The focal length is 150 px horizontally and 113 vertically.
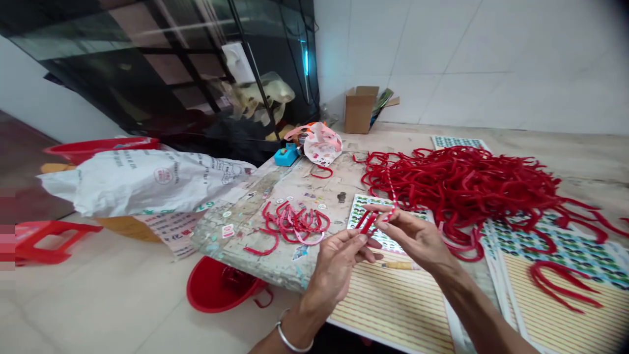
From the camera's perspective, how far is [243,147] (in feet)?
3.369

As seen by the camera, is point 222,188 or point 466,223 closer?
point 466,223

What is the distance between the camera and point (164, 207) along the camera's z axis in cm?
67.0

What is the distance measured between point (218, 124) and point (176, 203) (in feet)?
2.569

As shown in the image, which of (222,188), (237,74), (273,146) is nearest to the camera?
(237,74)

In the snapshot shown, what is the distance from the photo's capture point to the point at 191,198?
29.71 inches

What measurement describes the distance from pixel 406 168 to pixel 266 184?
1.656 ft

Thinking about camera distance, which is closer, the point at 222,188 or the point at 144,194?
the point at 144,194

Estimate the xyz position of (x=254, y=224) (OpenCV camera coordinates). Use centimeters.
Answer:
(-19.0, 19.2, 46.3)

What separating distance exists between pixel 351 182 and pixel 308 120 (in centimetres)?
69.0

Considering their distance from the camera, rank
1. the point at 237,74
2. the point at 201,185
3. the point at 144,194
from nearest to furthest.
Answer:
the point at 237,74 → the point at 144,194 → the point at 201,185

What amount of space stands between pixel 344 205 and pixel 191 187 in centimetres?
75.1

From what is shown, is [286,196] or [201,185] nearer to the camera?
[286,196]

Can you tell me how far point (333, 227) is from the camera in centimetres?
43.9

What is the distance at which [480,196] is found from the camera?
36.1 cm

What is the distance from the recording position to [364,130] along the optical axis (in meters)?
0.904

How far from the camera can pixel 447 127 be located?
95.3cm

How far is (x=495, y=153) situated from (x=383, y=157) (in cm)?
51.5

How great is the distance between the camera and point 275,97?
2.170ft

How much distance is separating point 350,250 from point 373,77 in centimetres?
113.5

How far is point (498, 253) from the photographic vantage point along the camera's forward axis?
1.192 feet

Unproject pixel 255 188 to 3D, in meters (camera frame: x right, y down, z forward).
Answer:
(-0.239, 0.064, 0.594)

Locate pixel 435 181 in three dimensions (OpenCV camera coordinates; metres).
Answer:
(0.351, 0.024, 0.461)
